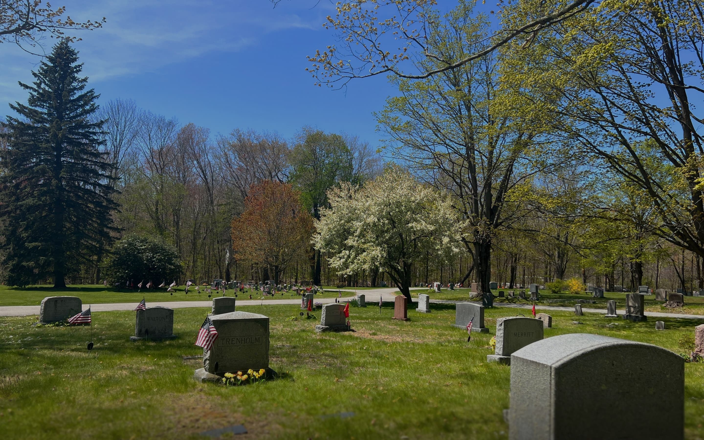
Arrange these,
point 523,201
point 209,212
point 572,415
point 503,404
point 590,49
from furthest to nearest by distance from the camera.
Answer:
point 209,212 → point 523,201 → point 590,49 → point 503,404 → point 572,415

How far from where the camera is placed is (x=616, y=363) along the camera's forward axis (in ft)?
12.8

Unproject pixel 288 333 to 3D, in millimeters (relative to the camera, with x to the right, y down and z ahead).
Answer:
(-1893, 3369, 12836)

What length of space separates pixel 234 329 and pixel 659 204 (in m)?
14.7

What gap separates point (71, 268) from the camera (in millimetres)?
33312

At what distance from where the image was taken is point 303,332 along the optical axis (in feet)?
42.5

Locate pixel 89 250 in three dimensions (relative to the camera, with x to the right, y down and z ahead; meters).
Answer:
(-21.29, 2.49, 35.03)

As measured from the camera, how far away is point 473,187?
89.2ft

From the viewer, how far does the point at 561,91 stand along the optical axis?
16.1m

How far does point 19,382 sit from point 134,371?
5.42 ft

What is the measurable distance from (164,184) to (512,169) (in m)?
35.7

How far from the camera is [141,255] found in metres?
33.7

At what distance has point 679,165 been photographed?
15406 mm

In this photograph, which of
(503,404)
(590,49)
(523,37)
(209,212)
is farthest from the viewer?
(209,212)

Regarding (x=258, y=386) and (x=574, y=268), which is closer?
(x=258, y=386)

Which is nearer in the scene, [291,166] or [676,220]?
[676,220]

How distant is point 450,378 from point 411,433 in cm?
301

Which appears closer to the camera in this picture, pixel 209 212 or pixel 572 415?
pixel 572 415

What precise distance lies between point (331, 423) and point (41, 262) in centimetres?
3470

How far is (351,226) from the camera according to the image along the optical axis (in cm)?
2539

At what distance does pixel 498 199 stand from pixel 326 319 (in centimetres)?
1679

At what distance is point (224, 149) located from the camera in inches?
2002

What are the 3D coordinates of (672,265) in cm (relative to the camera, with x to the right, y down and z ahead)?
(3625, 515, 4878)
